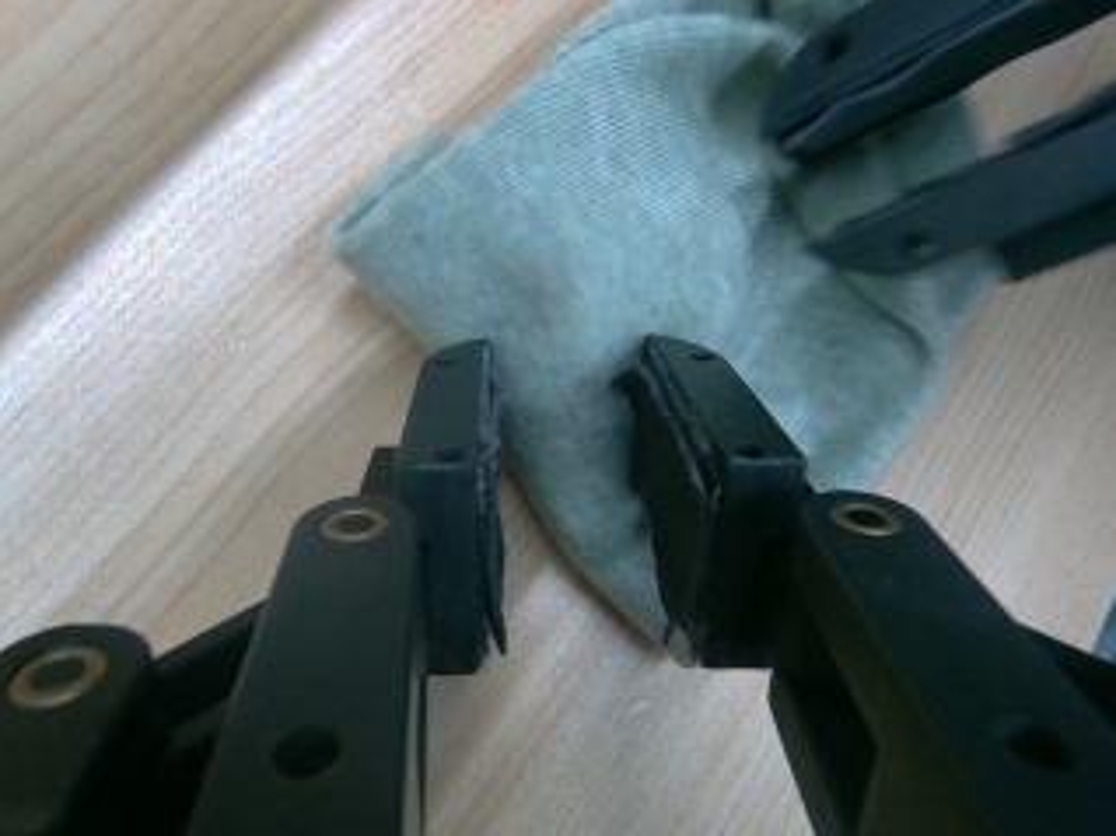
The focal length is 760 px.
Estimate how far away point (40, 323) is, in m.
0.097
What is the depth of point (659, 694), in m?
0.116
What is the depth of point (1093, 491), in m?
0.147
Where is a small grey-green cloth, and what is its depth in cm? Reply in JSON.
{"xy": [589, 225], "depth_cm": 9.7}
